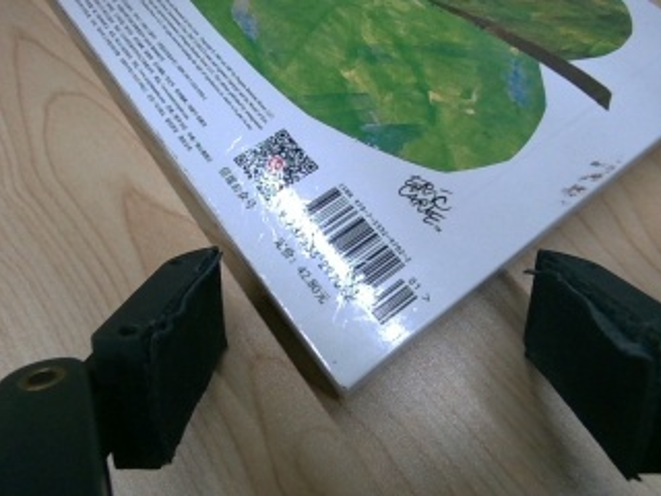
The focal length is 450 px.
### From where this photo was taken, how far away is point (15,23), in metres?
Judging by eye, point (15,23) is 0.142 m from the camera.

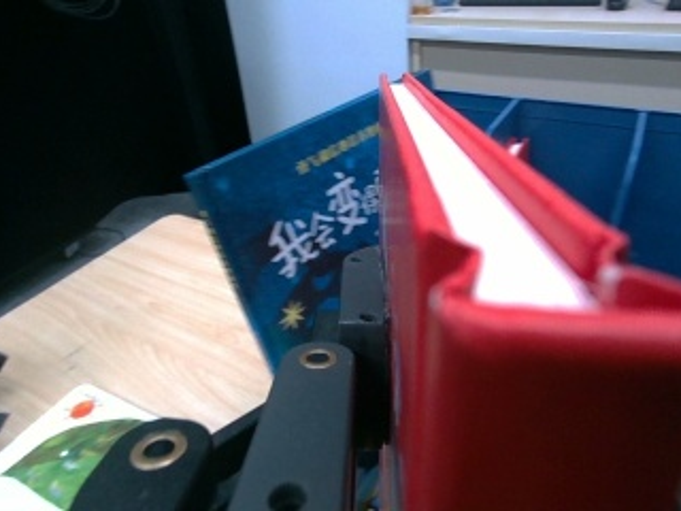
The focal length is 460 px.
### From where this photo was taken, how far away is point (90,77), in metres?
Judging by eye, point (90,77) is 1.516 m from the camera.

